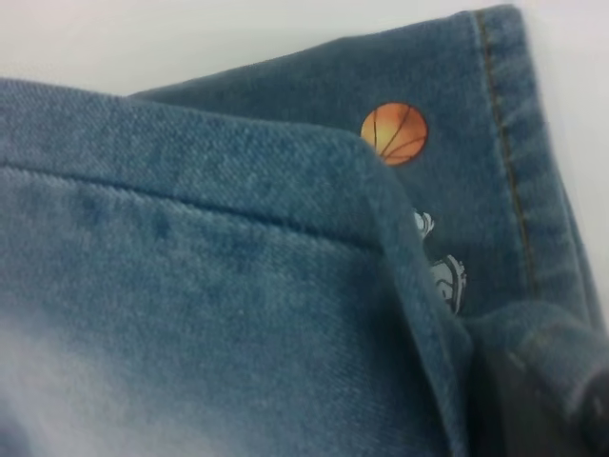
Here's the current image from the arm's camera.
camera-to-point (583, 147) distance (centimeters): 24.8
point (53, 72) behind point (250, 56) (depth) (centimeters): 8.8
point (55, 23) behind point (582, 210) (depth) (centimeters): 20.8
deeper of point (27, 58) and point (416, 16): point (27, 58)
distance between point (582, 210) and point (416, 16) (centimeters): 12.9
